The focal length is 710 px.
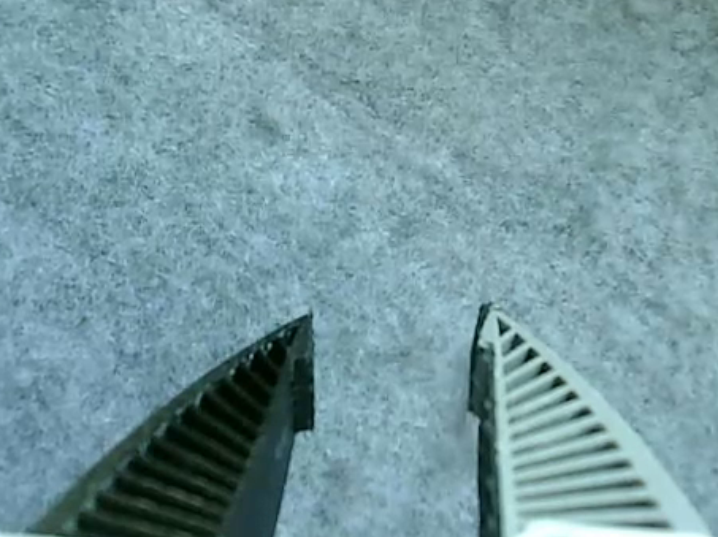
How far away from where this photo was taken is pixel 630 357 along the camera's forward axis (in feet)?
0.614

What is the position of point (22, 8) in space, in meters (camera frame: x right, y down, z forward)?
(-0.093, -0.072, 0.195)

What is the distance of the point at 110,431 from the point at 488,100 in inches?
5.33

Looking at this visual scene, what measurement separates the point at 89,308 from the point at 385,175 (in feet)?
0.272

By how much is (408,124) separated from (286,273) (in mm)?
57

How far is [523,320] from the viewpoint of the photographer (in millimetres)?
186

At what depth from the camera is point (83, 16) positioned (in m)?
0.197

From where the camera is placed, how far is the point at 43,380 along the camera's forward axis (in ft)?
0.535

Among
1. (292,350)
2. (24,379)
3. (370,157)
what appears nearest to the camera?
(292,350)

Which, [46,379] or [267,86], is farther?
[267,86]

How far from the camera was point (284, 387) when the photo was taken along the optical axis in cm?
11.7

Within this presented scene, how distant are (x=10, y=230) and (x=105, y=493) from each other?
0.108 m

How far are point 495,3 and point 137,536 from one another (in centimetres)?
19.1

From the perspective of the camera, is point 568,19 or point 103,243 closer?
point 103,243

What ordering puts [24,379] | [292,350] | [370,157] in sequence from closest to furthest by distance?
[292,350] → [24,379] → [370,157]

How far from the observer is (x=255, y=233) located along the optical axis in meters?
0.183

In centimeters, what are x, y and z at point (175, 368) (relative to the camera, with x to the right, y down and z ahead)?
(-4.3, 2.3, 16.9)

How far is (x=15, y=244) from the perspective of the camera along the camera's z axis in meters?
0.173

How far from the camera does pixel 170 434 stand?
10.0 centimetres

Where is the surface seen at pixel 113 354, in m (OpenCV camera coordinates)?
(-0.057, 0.020, 0.168)

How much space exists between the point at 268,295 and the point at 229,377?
0.221ft

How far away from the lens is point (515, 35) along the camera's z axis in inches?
8.59

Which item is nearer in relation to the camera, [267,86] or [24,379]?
[24,379]
